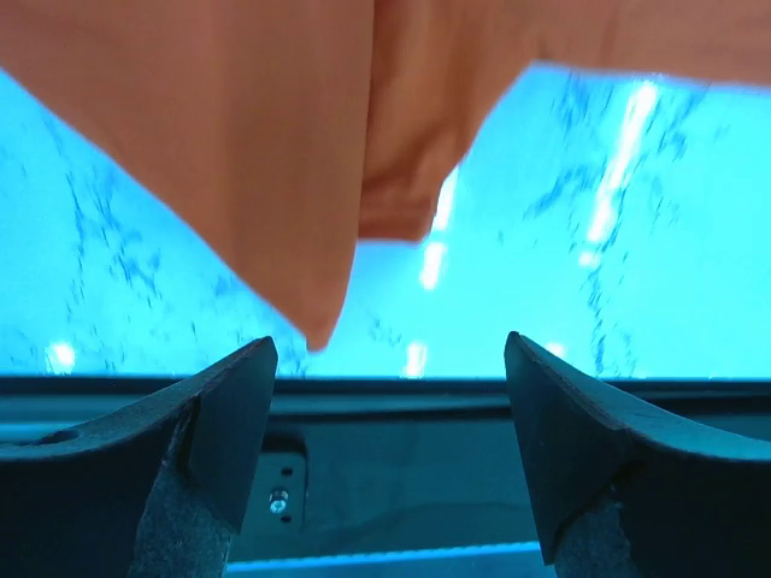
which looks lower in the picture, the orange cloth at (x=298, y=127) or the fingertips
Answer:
The fingertips are lower in the picture.
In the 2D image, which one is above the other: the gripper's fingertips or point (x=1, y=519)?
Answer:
In the 2D image, the gripper's fingertips are above point (x=1, y=519).
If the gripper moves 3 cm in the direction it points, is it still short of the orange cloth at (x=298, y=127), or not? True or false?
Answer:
True
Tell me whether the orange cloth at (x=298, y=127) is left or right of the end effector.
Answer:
The lateral correction needed for the orange cloth at (x=298, y=127) is to the left.
